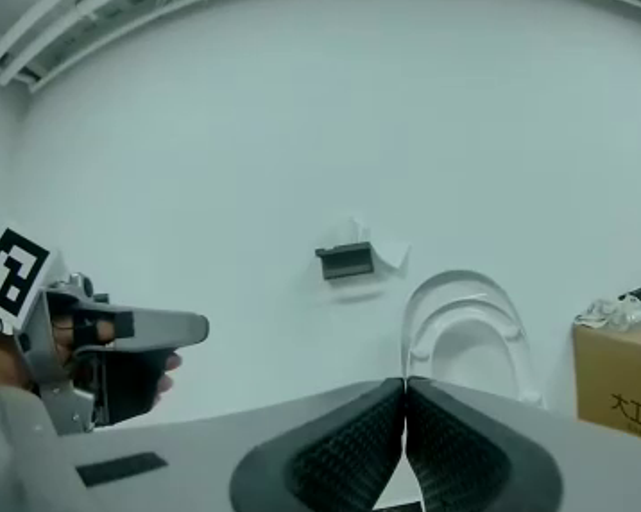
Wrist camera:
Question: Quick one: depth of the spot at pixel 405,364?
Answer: 0.67 metres

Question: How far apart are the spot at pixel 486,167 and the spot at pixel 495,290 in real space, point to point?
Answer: 0.49 metres

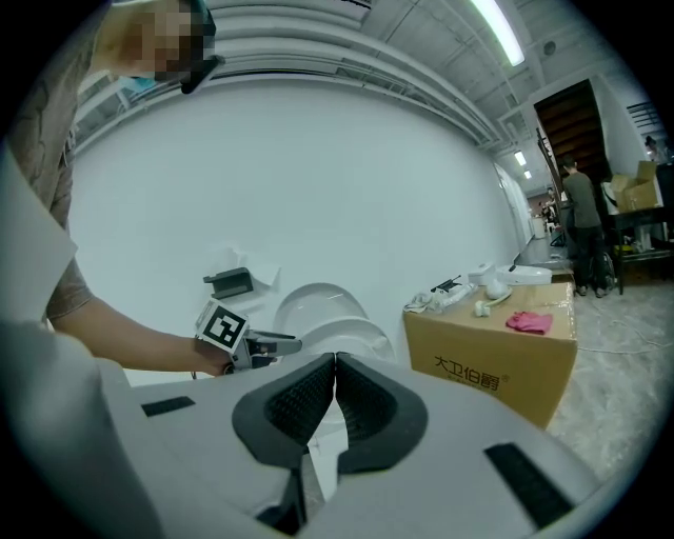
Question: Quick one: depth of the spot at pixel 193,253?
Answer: 0.57 metres

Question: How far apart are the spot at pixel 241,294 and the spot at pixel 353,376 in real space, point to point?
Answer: 0.69 metres

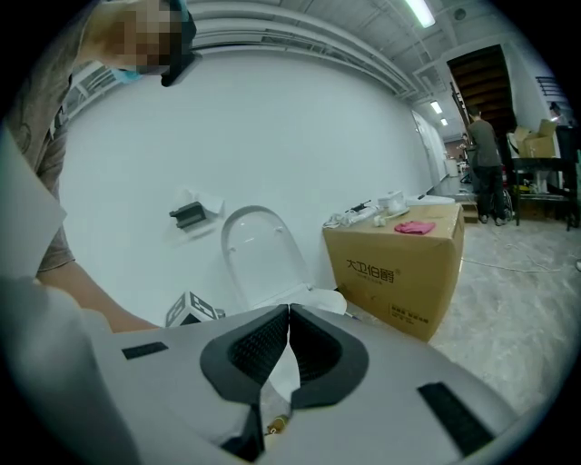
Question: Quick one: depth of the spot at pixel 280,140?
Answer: 0.86 metres

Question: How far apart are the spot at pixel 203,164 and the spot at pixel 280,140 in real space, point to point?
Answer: 0.54 metres

